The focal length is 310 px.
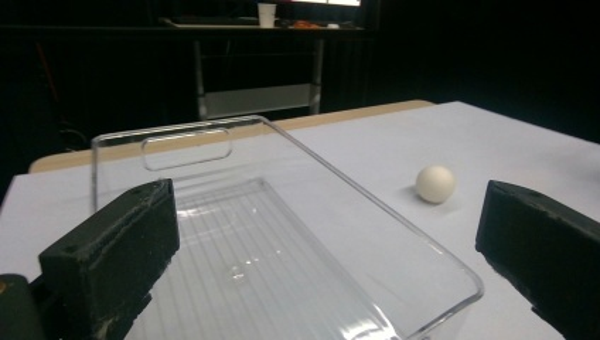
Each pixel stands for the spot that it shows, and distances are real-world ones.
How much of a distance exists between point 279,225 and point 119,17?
1516 mm

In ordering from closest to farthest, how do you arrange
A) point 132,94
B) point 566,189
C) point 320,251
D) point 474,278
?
1. point 474,278
2. point 320,251
3. point 566,189
4. point 132,94

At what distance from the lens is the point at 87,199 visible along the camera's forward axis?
31.6 cm

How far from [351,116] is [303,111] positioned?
1.56 meters

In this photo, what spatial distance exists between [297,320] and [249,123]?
197 millimetres

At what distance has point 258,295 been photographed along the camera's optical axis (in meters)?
0.22

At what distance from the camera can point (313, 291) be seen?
22.9 cm

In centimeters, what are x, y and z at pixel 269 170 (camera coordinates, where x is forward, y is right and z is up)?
(35.4, -3.5, -0.1)

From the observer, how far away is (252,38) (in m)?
1.12

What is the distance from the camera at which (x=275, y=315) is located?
0.690ft

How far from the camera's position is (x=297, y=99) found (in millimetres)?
2040

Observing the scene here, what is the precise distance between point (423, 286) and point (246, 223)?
170 mm

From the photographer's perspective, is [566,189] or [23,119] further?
[23,119]

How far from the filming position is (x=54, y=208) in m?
0.30

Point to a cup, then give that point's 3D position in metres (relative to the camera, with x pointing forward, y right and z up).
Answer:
[266, 14], at (1.306, -0.143, 0.663)

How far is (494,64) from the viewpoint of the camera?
81.4 centimetres

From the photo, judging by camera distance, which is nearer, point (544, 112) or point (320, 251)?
point (320, 251)

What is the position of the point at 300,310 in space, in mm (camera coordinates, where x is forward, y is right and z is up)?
(215, 0, -98)
